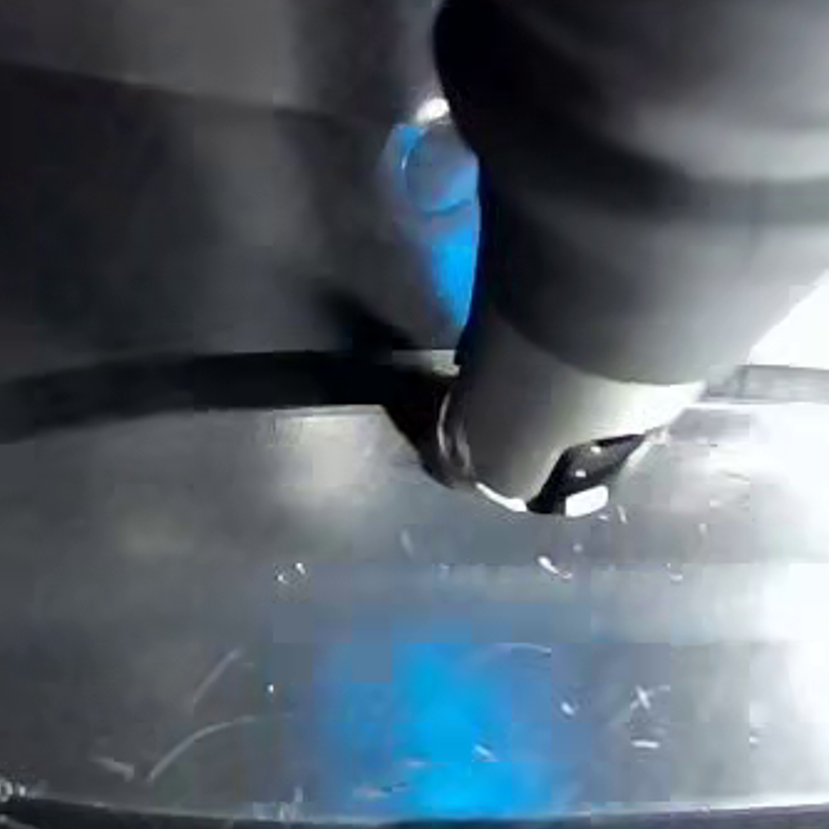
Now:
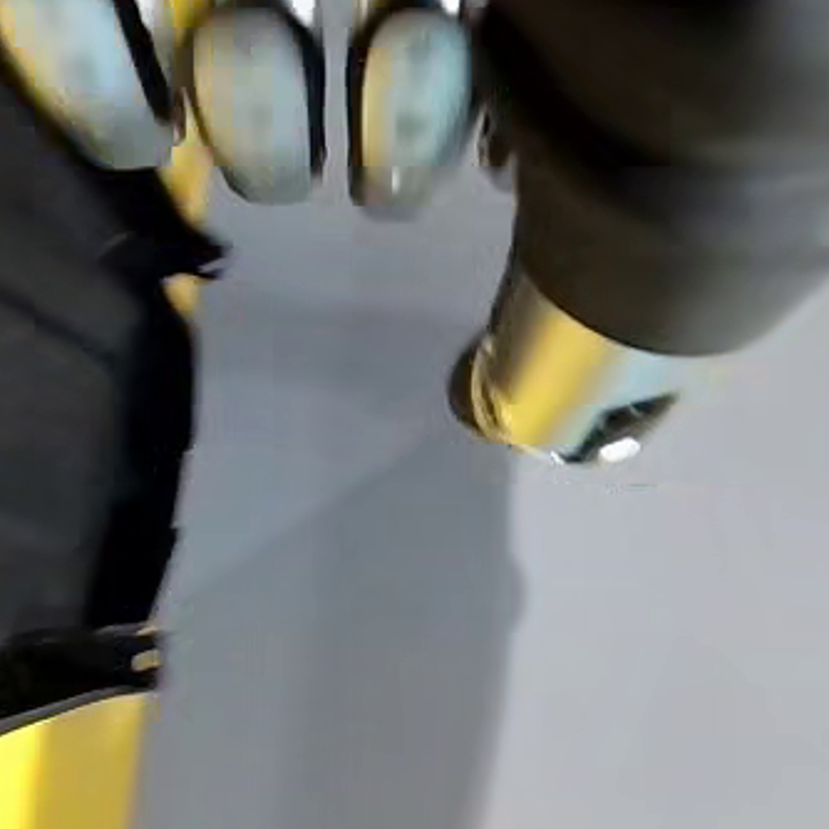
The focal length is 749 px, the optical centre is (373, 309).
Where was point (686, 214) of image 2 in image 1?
on the gripper
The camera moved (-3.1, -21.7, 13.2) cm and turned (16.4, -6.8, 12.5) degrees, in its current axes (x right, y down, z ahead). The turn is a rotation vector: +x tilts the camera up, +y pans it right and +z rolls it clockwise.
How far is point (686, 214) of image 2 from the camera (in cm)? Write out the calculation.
In image 1: it moves with the camera, so can't triangulate
Estimated depth ≈ 7.2 cm
